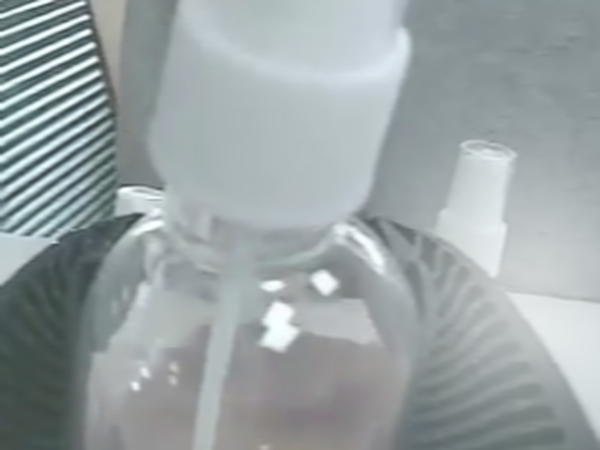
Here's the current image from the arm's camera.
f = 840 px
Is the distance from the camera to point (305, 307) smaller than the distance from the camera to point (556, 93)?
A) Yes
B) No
A
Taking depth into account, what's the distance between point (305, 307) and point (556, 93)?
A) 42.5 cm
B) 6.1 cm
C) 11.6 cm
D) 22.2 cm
A
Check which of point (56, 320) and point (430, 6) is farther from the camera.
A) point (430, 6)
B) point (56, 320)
A
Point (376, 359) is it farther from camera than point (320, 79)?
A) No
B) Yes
B
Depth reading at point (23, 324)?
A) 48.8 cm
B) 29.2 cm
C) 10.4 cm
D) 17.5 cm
C
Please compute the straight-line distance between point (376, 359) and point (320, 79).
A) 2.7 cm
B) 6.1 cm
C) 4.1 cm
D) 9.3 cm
C
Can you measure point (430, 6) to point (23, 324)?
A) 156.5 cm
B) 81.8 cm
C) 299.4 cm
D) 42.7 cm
D
